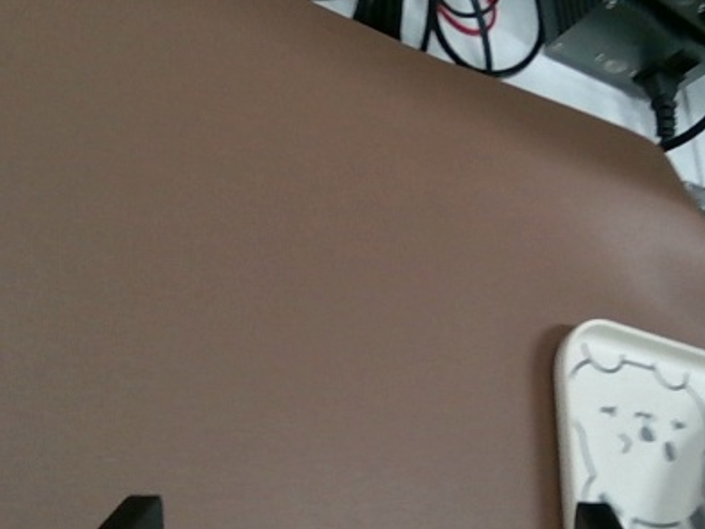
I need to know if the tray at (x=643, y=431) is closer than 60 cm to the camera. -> Yes.
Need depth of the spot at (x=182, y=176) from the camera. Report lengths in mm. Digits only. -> 282
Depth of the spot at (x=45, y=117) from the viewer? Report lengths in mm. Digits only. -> 263
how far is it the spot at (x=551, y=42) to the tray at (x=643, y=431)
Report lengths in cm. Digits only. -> 25.5
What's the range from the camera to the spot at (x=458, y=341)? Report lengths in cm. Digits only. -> 32.1
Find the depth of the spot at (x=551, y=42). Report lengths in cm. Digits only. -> 45.1
